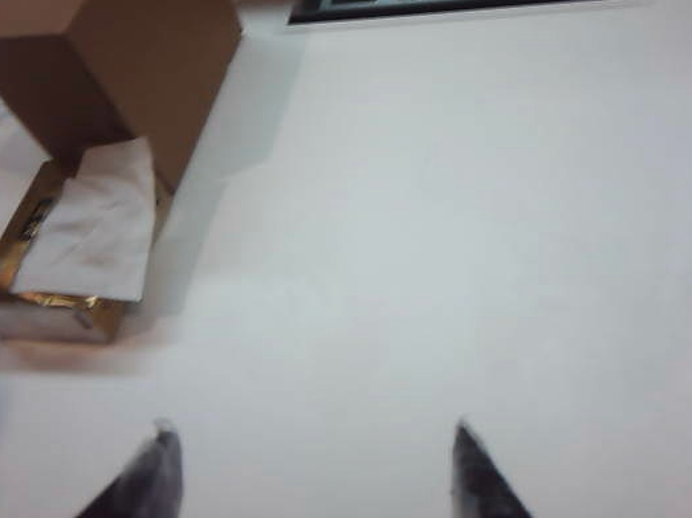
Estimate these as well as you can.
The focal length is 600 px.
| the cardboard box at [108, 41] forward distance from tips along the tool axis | 37 cm. |
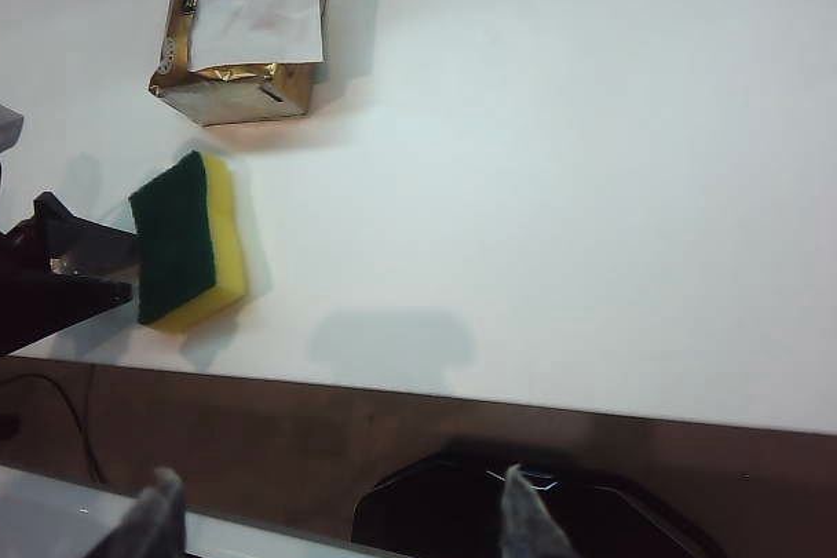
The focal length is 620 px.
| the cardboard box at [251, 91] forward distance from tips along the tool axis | 33 cm. |
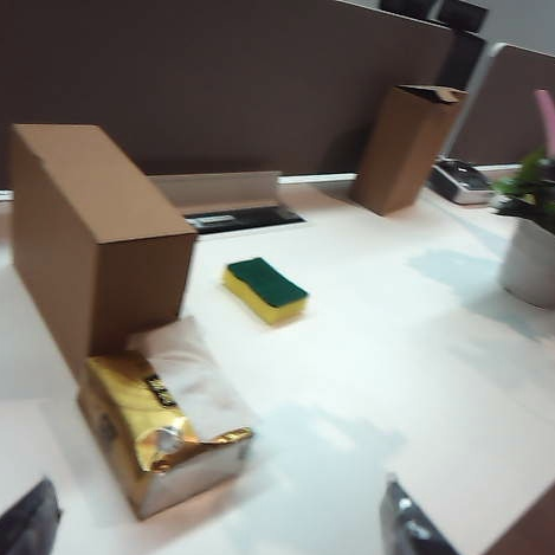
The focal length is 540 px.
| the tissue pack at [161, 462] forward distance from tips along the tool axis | 23 cm. |
